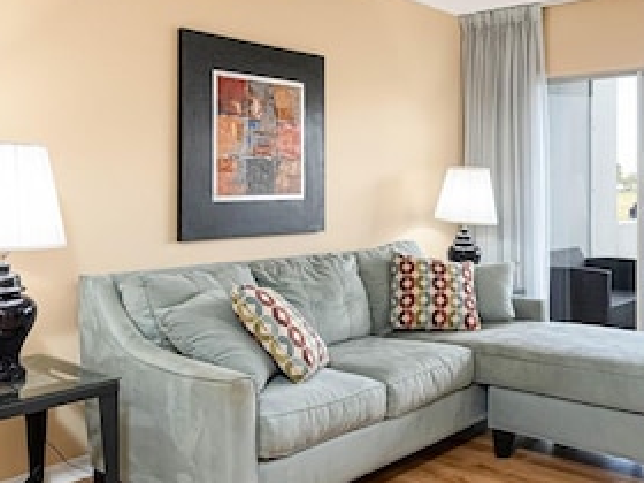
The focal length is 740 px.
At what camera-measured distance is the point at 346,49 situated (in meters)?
4.36

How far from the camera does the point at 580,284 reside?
487cm

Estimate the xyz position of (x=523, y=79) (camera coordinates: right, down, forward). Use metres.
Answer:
(1.36, -1.09, 4.90)

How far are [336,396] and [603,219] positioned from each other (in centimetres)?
286

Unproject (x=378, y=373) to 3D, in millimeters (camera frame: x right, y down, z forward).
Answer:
(234, 536, 2960)

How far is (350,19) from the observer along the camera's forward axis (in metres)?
4.39

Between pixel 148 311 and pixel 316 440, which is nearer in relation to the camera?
pixel 316 440

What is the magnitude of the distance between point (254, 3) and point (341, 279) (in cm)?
146

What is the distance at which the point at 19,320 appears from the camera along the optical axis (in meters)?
2.62

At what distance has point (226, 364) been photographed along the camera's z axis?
8.89 ft

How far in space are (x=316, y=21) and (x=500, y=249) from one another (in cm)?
199

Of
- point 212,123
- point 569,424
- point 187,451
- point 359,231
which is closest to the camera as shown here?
point 187,451

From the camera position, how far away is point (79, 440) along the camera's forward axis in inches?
127

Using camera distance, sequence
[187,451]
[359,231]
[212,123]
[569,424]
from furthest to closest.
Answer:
[359,231], [212,123], [569,424], [187,451]

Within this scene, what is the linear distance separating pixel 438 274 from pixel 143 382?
1694mm

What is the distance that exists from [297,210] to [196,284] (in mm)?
983

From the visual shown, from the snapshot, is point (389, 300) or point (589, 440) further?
point (389, 300)

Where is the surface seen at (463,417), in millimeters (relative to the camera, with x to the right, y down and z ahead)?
(649, 804, 3288)

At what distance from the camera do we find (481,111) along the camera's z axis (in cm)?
512

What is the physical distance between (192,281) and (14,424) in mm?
871

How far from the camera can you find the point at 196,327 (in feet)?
9.31

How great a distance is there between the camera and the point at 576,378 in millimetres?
2976

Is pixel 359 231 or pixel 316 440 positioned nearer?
pixel 316 440
